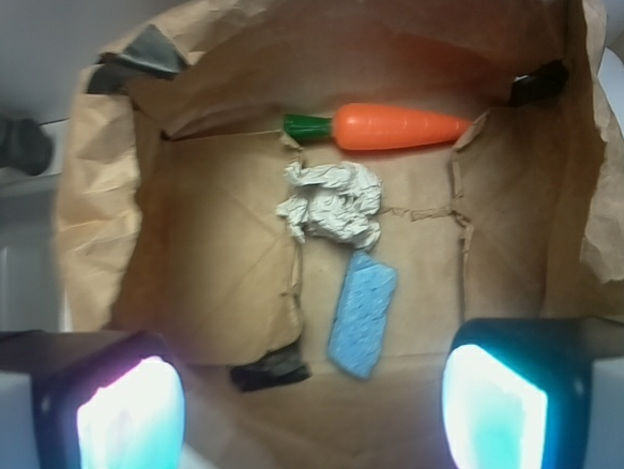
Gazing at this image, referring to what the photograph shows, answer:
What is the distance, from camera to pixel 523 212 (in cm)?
22.2

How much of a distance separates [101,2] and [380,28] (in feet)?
0.51

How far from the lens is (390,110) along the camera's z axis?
0.714ft

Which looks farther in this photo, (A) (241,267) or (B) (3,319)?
(B) (3,319)

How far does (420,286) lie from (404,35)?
148 millimetres

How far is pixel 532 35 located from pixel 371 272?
0.469ft

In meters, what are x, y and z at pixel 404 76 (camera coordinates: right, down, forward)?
(0.060, -0.102, 0.226)

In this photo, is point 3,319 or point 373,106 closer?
point 373,106

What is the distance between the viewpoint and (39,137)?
260 mm

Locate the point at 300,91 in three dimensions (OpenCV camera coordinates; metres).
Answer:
(-0.008, -0.095, 0.233)

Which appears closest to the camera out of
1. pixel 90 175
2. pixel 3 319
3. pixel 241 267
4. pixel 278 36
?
pixel 90 175

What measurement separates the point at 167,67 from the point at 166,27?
1.7 centimetres

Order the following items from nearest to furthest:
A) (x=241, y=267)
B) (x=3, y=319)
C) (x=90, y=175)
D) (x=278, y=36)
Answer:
(x=90, y=175) → (x=278, y=36) → (x=241, y=267) → (x=3, y=319)

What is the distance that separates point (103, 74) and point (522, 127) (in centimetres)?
23.6

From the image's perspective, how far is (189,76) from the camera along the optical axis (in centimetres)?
18.9

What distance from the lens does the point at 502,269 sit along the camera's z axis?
8.60 inches

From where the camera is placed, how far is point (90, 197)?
0.441 ft

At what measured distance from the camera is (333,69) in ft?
0.73

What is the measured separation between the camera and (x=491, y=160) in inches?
8.90

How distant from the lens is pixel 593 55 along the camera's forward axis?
0.356 ft

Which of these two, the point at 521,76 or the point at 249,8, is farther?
the point at 521,76

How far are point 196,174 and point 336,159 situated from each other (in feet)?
0.32

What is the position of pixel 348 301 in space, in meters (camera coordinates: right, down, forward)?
(0.021, 0.039, 0.207)
